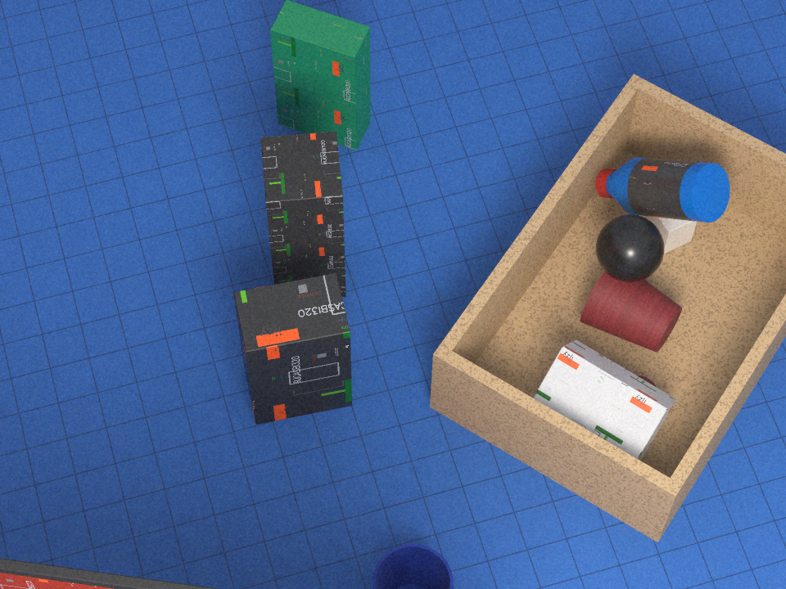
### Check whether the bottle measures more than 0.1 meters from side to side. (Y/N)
N

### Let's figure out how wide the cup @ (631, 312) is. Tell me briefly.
0.09 meters, roughly.

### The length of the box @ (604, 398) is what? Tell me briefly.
Roughly 0.12 meters at its longest.

